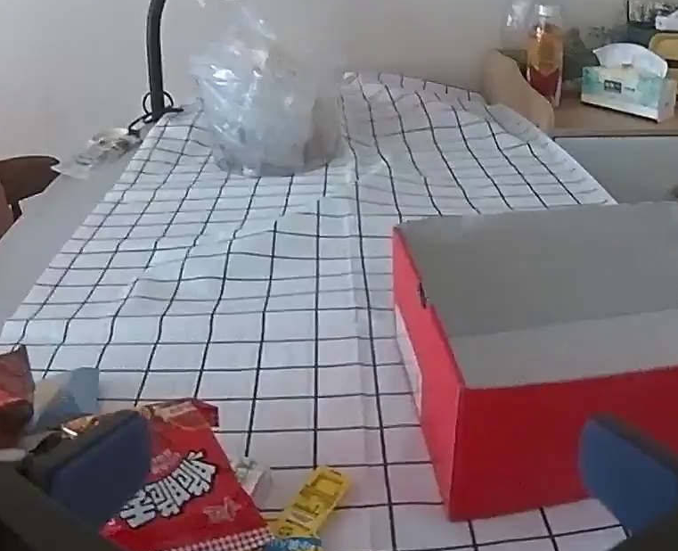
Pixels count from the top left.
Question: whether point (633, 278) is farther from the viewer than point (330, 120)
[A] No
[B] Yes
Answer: [A] No

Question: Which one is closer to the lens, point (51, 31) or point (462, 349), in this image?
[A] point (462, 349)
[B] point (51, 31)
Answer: [A] point (462, 349)

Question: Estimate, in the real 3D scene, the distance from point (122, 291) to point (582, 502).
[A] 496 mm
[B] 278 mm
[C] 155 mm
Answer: [A] 496 mm

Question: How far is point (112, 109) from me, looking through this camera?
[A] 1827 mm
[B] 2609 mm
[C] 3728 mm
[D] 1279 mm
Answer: [D] 1279 mm

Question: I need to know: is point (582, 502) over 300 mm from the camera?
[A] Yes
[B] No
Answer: [A] Yes

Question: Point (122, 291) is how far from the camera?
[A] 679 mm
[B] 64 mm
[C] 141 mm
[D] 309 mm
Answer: [A] 679 mm

